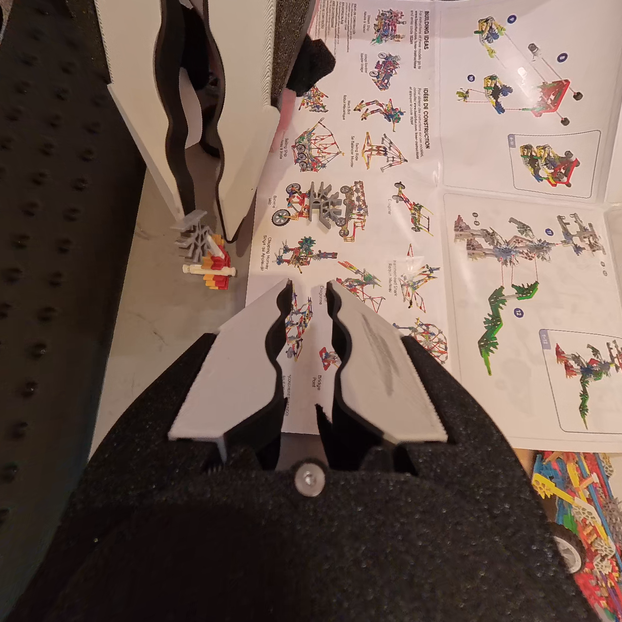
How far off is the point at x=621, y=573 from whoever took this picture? Estimated at 16.5 centimeters.
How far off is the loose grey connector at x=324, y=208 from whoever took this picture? Estimated at 19.8 centimeters.
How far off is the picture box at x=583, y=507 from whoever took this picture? Estimated at 17.2 centimeters.
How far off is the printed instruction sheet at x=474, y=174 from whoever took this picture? Estimated at 21.6 centimeters.
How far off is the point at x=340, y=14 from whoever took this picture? Estimated at 23.8 centimeters.
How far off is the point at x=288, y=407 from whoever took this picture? Estimated at 17.3 centimeters.
